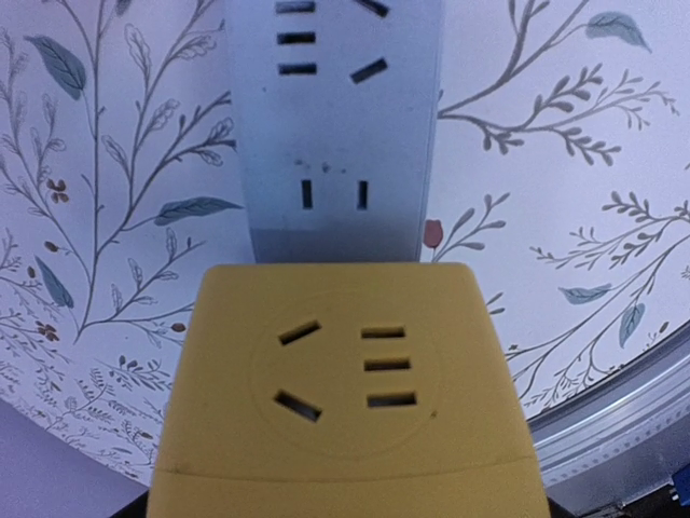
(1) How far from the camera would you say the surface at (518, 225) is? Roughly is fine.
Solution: 12 centimeters
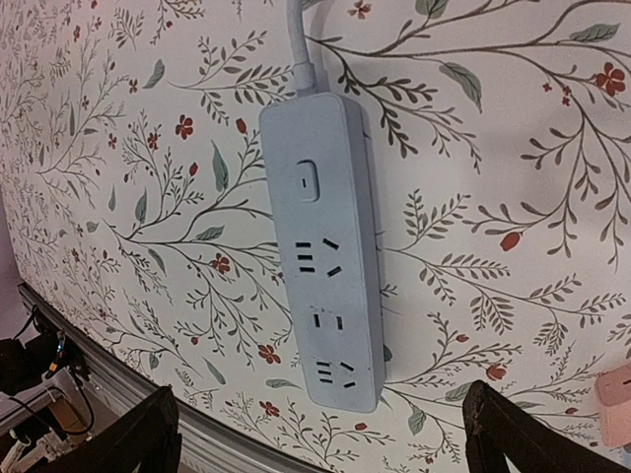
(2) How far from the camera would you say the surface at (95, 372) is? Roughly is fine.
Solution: 43 centimeters
